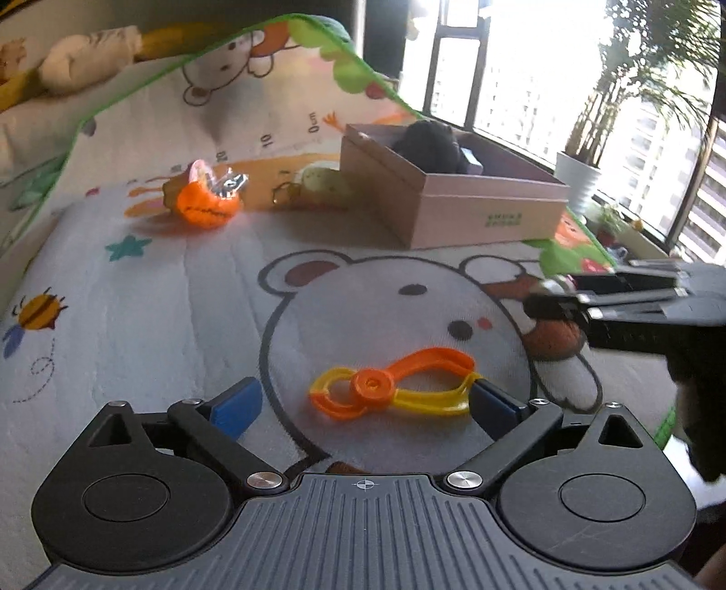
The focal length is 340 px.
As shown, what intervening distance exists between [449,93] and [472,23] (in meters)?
0.773

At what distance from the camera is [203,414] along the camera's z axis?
3.64 inches

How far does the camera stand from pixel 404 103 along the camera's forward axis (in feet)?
2.121

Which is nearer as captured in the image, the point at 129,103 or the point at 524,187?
the point at 524,187

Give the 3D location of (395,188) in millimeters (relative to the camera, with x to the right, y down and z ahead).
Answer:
(27, -95, 280)

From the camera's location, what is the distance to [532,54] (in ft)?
6.046

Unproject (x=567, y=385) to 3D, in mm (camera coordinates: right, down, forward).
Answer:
(129, 55, 182)

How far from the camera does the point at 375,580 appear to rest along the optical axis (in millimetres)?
36

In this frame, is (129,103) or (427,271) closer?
(427,271)

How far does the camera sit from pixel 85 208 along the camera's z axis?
0.950 feet

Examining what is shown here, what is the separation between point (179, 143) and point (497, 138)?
102.43 inches

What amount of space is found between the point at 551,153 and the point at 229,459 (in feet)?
8.842

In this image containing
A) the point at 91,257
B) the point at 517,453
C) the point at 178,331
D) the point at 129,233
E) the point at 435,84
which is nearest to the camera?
the point at 517,453

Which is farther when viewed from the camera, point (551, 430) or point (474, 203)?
point (474, 203)

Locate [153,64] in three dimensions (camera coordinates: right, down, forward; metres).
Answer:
(-0.714, -0.793, 0.769)

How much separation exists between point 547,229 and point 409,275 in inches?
7.50

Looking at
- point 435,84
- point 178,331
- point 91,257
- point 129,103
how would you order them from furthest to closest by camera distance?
point 435,84 > point 129,103 > point 91,257 > point 178,331

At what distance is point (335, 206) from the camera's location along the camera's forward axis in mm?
328

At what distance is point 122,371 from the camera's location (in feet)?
0.490

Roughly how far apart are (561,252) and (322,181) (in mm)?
264

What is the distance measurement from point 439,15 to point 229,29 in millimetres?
2679

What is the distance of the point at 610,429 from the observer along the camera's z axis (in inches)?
2.89

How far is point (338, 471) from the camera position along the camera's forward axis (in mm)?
134
